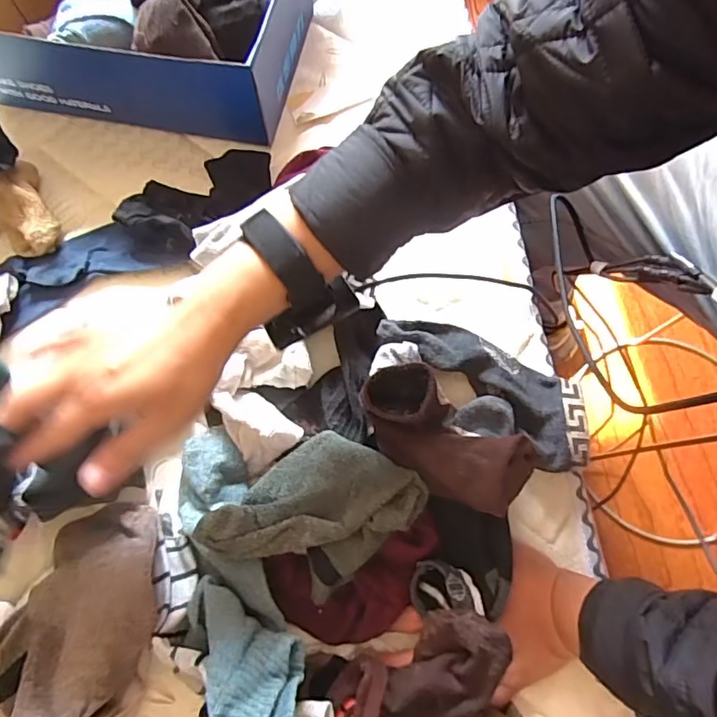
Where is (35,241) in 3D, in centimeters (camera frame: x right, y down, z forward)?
(-29.8, -11.0, 48.6)

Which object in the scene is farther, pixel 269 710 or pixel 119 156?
pixel 119 156

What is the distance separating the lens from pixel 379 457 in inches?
17.00

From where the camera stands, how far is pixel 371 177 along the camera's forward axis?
31.1 cm

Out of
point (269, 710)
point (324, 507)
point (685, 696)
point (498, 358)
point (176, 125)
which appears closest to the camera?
point (685, 696)

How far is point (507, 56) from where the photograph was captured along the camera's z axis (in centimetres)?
28.3

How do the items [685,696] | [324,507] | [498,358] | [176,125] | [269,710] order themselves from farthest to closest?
[176,125]
[498,358]
[324,507]
[269,710]
[685,696]

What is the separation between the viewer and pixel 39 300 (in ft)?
1.612

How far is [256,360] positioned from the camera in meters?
0.454

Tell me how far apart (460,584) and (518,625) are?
0.057 metres

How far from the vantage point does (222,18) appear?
0.474 metres

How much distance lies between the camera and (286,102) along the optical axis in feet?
1.768

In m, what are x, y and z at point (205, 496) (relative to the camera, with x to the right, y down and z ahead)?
(-0.119, 0.106, 0.429)

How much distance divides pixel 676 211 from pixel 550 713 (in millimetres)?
434

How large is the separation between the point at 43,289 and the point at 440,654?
45.1 centimetres

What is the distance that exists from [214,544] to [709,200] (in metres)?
0.502

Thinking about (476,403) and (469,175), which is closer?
(469,175)

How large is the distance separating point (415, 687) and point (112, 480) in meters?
0.247

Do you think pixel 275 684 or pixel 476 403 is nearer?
pixel 275 684

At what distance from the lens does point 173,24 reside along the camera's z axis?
43.4 cm

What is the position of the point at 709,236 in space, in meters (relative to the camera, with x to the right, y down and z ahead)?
(0.318, -0.112, 0.472)

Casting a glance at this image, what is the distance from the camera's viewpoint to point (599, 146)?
268mm

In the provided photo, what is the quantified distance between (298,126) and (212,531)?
40.0 cm
